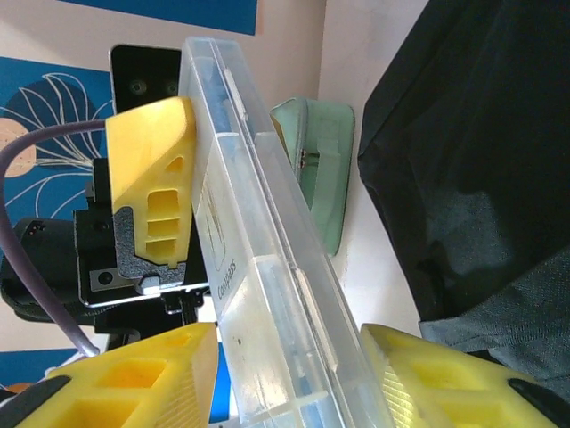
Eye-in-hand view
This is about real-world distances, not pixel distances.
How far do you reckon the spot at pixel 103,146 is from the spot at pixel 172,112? 605 mm
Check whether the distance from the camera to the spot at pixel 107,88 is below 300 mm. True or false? false
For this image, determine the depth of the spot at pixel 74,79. 611 mm
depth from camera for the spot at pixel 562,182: 163 mm
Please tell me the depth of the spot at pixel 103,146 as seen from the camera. 626 mm
